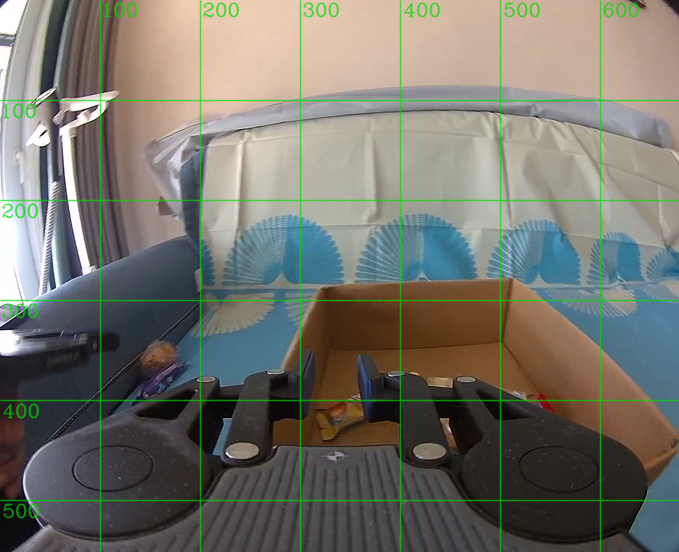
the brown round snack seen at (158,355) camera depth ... 0.448 m
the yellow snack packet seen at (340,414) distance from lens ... 0.305 m
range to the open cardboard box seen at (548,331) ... 0.304 m
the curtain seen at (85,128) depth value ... 0.704 m
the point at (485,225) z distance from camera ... 0.659 m
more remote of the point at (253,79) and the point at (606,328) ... the point at (253,79)
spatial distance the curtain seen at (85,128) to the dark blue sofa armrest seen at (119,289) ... 0.748 m
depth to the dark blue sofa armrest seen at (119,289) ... 0.444 m
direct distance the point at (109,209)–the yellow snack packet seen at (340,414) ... 1.069 m
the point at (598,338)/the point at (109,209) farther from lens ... the point at (109,209)
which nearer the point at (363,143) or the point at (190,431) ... the point at (190,431)
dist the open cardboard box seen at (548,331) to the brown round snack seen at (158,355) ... 0.554 m
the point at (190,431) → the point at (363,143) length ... 0.707 m
